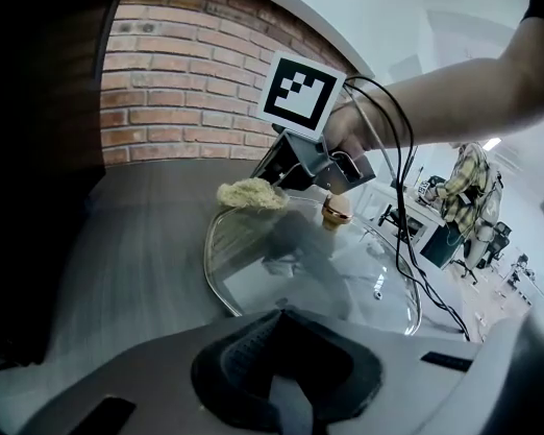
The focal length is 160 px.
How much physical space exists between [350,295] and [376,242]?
16.0 cm

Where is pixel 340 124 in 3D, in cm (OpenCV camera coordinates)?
(7.2, -10.2, 15.0)

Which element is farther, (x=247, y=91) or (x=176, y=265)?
(x=247, y=91)

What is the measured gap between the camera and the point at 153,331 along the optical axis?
0.288ft

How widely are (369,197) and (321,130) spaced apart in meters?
1.133

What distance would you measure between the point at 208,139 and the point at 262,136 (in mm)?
237

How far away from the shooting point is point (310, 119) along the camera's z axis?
0.128 m

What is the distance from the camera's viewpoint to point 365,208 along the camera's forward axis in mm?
1093

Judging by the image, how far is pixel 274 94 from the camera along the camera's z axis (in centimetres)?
12.3

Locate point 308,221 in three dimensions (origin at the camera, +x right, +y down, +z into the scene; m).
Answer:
(0.066, 0.007, 0.274)

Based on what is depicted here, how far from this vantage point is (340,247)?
21.6 centimetres

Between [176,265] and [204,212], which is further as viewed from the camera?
[204,212]

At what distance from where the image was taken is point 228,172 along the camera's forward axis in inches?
18.18

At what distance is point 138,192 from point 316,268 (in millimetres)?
352

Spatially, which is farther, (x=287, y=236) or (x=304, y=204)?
(x=304, y=204)

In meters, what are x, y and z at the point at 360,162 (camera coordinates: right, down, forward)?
(0.112, -0.073, 0.181)

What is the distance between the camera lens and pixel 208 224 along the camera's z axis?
220mm

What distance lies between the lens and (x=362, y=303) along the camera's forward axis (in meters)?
0.136

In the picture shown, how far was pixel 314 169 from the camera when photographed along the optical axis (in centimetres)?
16.2

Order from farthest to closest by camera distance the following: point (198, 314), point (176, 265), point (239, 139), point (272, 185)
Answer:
point (239, 139) → point (272, 185) → point (176, 265) → point (198, 314)

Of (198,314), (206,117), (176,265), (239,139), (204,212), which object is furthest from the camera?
(239,139)

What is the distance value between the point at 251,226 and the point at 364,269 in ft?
0.543

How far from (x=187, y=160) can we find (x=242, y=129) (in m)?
0.252
